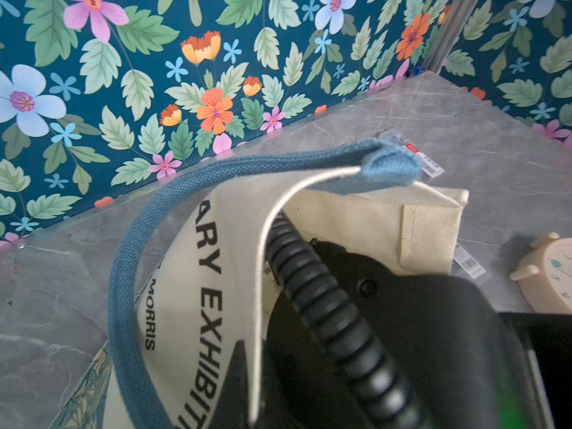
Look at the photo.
1. Guess how far the spot at (76, 74) is from the lens. A rough figure will do.
Roughly 285 mm from the viewpoint.
2. What's the distance to the spot at (286, 56) from the camera position? A rough figure will do.
447 mm.
3. Please tell me the depth of the spot at (27, 278) as seen from the camera. A rough figure will do.
It's about 322 mm away.
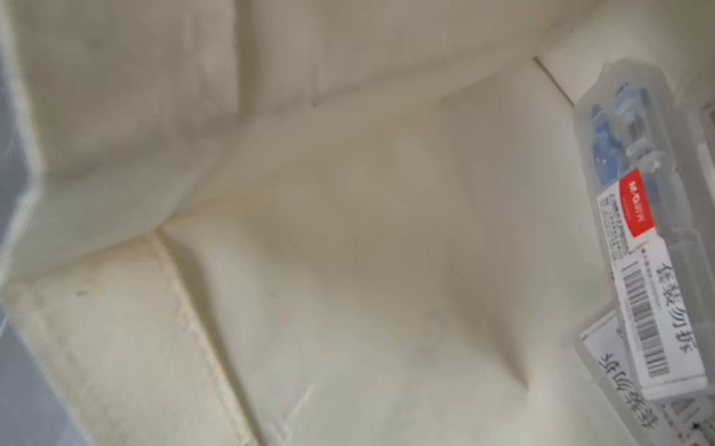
4. Guess how far the red label seen at (636, 199) is from the lens. A rough figure will do.
Roughly 171 mm from the viewpoint.
5. What's the distance to the spot at (605, 258) from the camera position? A rough figure will do.
189 mm.
6. Please tell me the depth of the spot at (643, 280) as seen from the camera. A rough figure will do.
It's about 168 mm away.
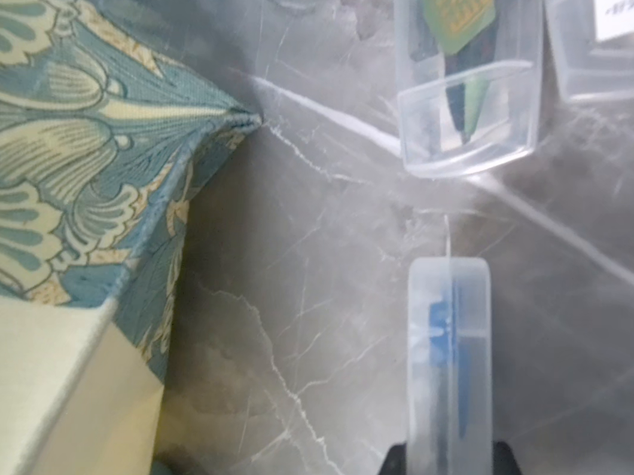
7. Guess how far the spot at (273, 232) is from the lens. A rough figure will do.
Roughly 184 mm from the viewpoint.
8. What's the distance to the spot at (479, 169) from the camera position? A rough figure will do.
111 mm.
9. Please tell me the depth of the spot at (523, 263) as seen from the camera. A rough figure will do.
It's about 102 mm away.
